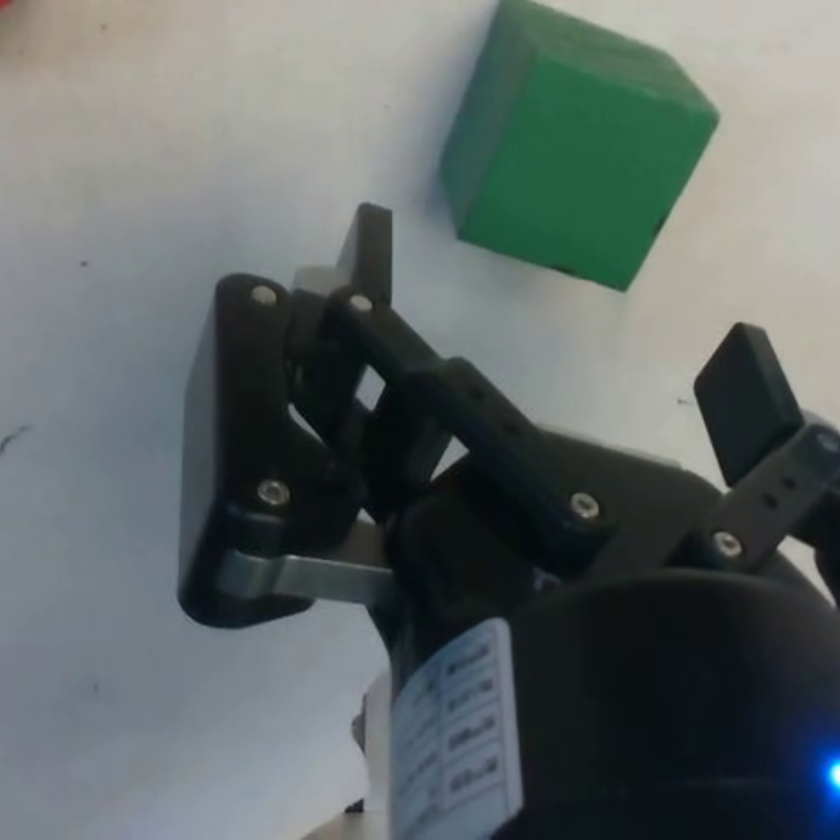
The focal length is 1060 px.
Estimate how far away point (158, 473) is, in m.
0.366
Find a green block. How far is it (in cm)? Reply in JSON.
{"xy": [581, 132], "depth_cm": 24.3}
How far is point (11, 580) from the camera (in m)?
0.392
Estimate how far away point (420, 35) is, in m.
0.284
